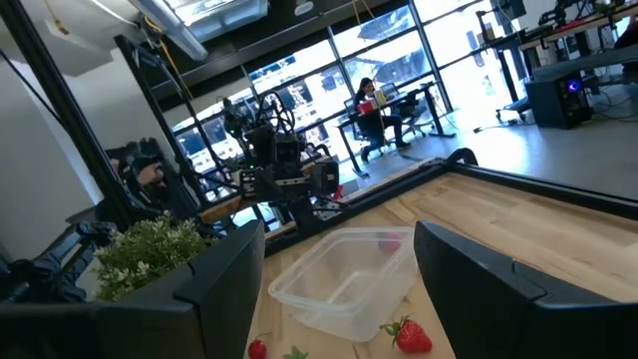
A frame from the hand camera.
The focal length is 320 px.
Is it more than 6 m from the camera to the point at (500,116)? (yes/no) no
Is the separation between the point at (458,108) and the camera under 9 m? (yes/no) yes
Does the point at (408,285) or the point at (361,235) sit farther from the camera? the point at (361,235)
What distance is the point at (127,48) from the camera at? about 2.04 m
